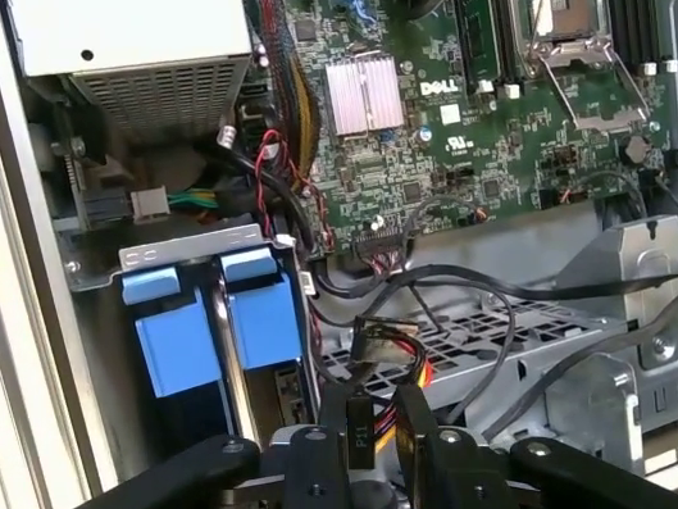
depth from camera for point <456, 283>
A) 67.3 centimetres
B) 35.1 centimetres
B
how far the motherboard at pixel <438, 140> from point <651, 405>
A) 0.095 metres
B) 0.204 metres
B
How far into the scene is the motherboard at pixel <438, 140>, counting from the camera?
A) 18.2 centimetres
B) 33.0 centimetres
B
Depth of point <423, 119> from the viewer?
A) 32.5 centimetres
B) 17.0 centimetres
A
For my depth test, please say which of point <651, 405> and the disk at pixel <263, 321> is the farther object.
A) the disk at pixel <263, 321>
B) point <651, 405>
B
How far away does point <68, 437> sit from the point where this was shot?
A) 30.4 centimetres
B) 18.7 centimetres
A
